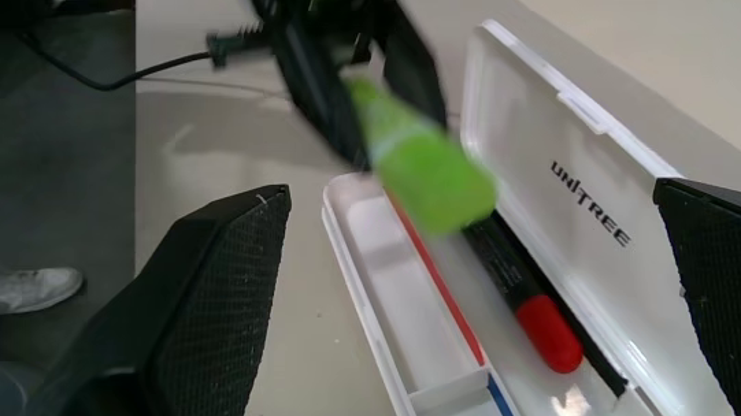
In this image, the depth of the lid seen at column 577, row 177 is roughly 23.4 cm.
The lime-green highlighter has a width of 2.7 cm.
In camera coordinates, the lime-green highlighter has a depth of 16.7 cm.
